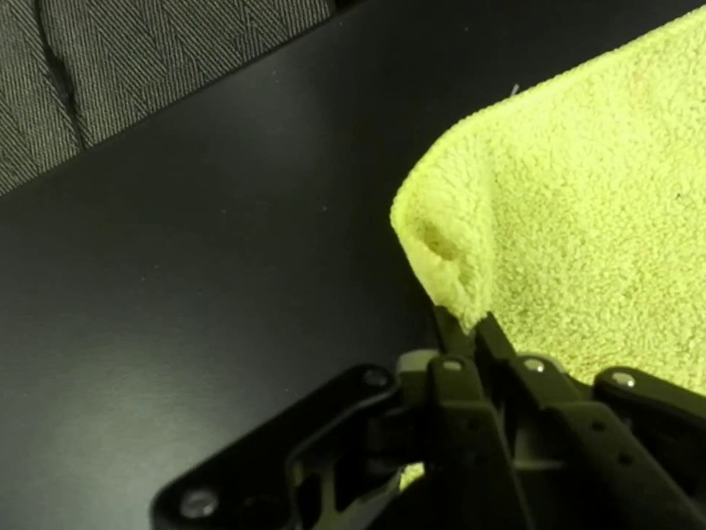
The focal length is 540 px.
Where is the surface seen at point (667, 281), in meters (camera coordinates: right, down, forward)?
(0.095, 0.005, 0.161)

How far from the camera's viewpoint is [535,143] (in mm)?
160

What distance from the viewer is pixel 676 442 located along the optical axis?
10.8 centimetres

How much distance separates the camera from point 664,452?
0.111 m

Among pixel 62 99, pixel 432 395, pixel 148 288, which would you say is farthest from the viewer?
pixel 62 99

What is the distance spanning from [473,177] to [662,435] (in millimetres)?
84

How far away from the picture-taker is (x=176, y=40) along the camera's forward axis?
942 millimetres

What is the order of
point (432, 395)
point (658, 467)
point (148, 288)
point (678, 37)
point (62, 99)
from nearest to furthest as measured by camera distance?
point (658, 467) → point (432, 395) → point (678, 37) → point (148, 288) → point (62, 99)

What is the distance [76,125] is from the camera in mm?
965

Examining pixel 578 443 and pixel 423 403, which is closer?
pixel 578 443

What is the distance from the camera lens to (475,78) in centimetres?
16.9

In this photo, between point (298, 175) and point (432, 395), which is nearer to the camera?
point (432, 395)

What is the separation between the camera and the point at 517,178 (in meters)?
0.161

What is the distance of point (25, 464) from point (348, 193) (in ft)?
0.485

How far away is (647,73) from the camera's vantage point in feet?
0.510

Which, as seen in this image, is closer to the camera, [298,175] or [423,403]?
[423,403]

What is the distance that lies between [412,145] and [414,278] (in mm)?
43

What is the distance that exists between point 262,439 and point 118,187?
4.67 inches

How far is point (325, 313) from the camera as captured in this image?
0.178 meters

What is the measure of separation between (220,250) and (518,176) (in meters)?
0.098

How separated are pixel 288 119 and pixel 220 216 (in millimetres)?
39

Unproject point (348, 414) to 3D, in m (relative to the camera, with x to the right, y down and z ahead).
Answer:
(-0.001, 0.030, 0.108)

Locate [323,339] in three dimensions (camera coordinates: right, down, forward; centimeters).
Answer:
(-1.0, 2.5, 17.8)
